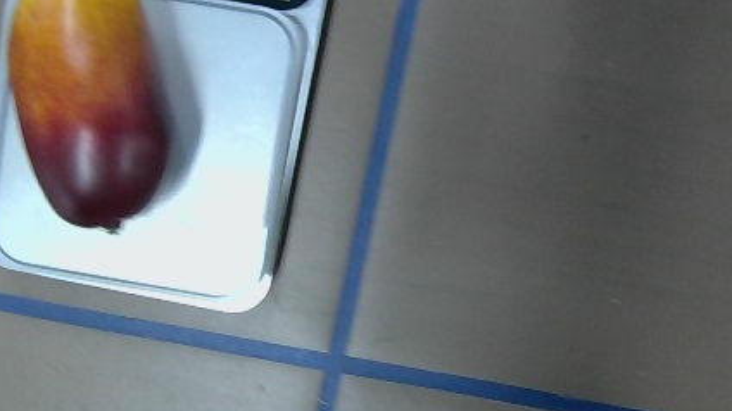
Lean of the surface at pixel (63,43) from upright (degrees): 80°
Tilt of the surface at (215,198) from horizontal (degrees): 1°
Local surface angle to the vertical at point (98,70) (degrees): 58°
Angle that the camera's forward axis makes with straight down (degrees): 7°
